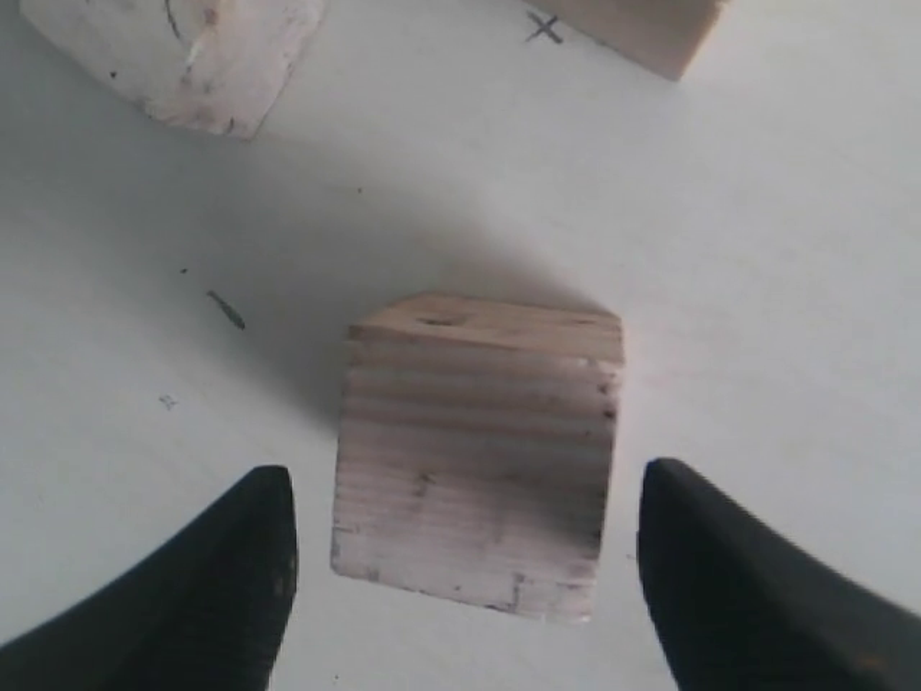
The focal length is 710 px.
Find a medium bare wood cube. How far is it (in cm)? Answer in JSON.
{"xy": [475, 461], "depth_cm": 12.8}
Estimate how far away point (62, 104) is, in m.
0.190
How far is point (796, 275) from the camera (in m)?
0.158
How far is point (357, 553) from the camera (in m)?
0.136
